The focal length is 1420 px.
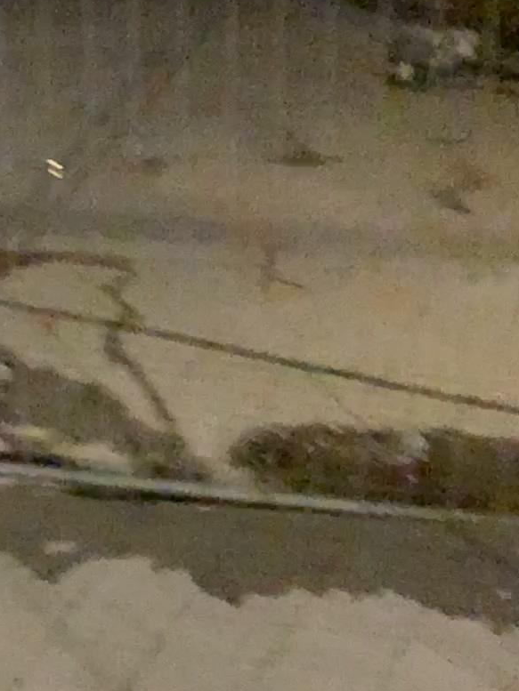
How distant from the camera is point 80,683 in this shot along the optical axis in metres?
2.64

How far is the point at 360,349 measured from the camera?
4605 mm

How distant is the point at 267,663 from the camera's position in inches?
106

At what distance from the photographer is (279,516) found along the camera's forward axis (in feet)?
10.9

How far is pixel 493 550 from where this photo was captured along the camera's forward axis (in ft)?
10.3

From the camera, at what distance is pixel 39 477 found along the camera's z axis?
3.67 m

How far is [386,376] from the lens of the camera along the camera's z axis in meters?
4.50
